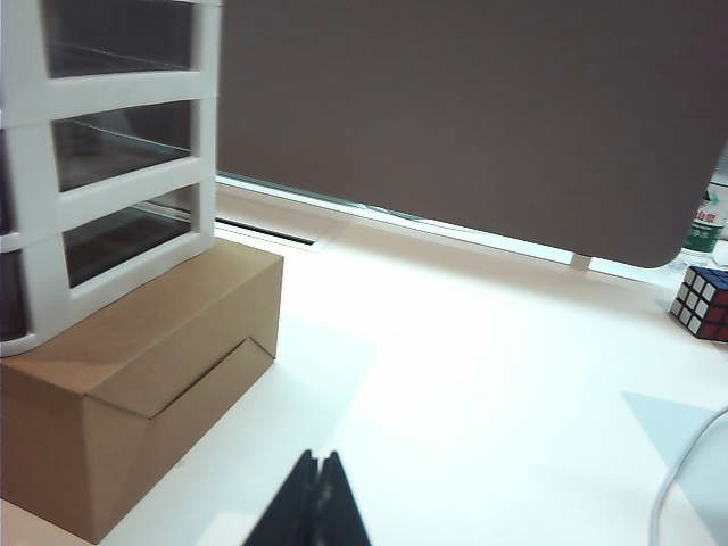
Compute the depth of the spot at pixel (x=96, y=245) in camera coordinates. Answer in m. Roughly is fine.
~0.28 meters

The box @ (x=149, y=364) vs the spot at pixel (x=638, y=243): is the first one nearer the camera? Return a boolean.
true

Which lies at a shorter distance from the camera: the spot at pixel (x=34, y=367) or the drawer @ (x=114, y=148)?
the spot at pixel (x=34, y=367)

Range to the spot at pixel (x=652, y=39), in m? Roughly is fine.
~0.51 meters

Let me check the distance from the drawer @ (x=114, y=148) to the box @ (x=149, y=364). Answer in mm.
~112 millimeters

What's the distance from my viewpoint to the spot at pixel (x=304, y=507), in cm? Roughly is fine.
~8 centimeters

